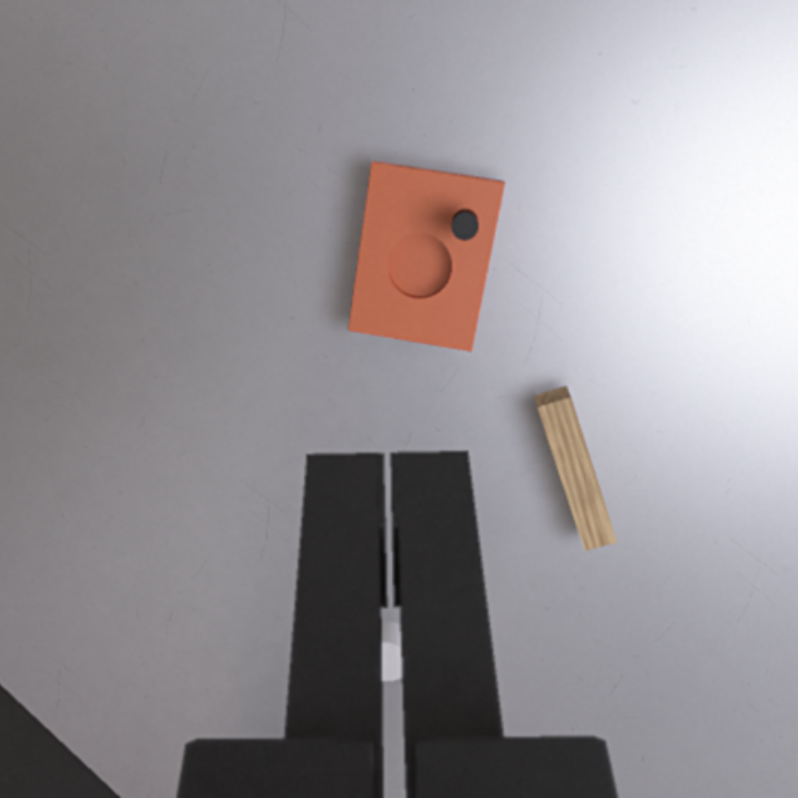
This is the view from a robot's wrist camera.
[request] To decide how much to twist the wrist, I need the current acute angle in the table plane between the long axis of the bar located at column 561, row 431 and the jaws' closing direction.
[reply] 71°
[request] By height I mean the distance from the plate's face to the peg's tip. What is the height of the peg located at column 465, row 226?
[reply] 1 in
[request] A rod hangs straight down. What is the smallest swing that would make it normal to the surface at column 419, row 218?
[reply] 0°
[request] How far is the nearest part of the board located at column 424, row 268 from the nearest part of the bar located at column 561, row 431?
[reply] 2 in
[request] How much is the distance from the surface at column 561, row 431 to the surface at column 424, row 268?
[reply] 5 in
